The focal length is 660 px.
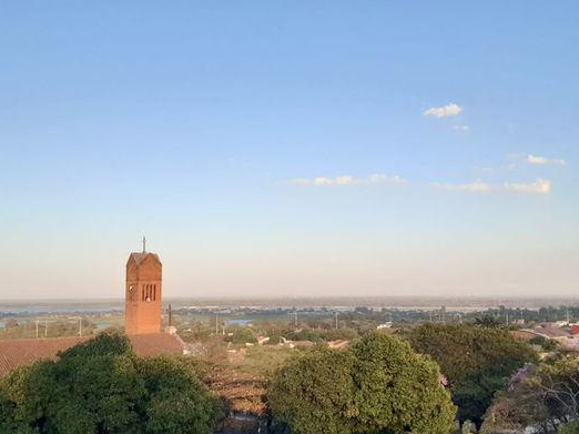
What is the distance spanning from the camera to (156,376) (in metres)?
21.8

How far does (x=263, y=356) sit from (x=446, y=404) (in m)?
28.0

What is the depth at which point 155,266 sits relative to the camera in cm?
4662

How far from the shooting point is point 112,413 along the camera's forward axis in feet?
63.8

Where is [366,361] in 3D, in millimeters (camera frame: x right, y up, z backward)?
(3225, -6043, -27572)

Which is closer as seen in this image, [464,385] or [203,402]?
[203,402]

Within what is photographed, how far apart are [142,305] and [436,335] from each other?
2046 centimetres

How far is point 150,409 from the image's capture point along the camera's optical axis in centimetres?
1983

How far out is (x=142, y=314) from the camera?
148 feet

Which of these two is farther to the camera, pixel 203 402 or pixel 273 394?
pixel 273 394

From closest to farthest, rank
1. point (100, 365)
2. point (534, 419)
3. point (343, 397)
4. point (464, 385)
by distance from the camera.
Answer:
point (100, 365) < point (343, 397) < point (534, 419) < point (464, 385)

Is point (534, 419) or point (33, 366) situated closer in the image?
point (33, 366)

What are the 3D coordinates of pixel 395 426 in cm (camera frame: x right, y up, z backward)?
(420, -832, -2609)

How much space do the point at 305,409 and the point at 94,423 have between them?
32.6ft

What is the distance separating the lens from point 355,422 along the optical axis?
26404 millimetres

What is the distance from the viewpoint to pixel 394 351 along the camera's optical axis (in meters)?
27.6

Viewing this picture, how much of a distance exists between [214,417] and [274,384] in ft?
22.0

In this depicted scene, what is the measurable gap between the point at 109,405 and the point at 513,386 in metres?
22.2

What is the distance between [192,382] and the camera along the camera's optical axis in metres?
22.0

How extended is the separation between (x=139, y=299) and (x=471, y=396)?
74.0 feet

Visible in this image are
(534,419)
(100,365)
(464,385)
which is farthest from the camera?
(464,385)

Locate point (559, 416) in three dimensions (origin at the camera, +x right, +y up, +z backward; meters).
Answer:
(13.13, -9.72, -32.11)

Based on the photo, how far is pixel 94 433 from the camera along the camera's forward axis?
63.5ft
